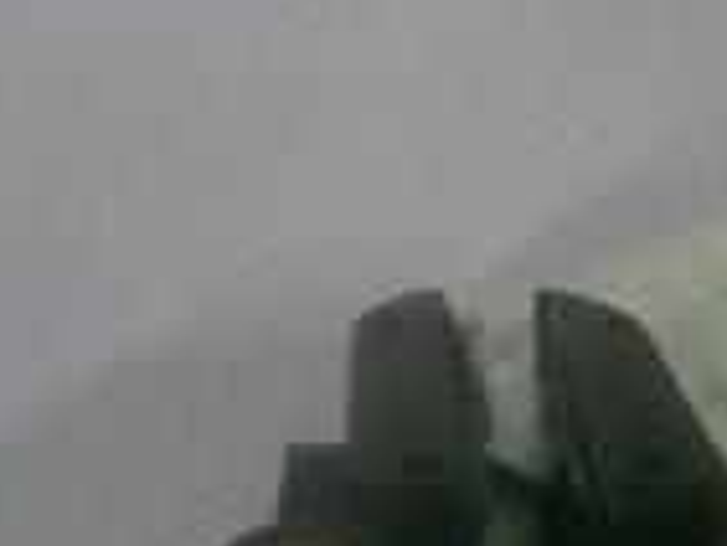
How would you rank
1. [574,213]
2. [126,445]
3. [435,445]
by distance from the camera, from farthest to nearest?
[574,213] → [126,445] → [435,445]

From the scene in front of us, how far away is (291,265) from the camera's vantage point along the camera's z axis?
123mm

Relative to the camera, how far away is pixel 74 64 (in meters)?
0.13

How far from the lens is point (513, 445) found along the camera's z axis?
0.10 m

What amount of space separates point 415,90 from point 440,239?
0.02 metres

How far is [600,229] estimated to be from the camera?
0.14 meters

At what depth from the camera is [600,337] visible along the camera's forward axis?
97 millimetres

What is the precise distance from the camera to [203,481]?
108 millimetres

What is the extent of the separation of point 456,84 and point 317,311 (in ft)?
0.13

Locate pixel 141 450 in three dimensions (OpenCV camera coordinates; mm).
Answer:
(-21, 17, 108)

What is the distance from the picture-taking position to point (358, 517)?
7.8 cm

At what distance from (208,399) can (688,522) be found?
0.175 ft

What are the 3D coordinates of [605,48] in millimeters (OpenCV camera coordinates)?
(33, -31, 154)

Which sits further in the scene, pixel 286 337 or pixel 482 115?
pixel 482 115

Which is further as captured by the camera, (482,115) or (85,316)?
(482,115)

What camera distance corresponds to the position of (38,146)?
124 millimetres

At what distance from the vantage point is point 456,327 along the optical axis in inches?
4.47

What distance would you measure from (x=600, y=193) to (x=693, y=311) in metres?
0.02

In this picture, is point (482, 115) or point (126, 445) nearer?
point (126, 445)

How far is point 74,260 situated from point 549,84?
0.219 feet

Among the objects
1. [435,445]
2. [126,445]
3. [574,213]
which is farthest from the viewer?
[574,213]

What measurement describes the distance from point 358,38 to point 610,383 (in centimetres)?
7.0

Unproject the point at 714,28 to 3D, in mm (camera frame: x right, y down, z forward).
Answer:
(51, -35, 163)
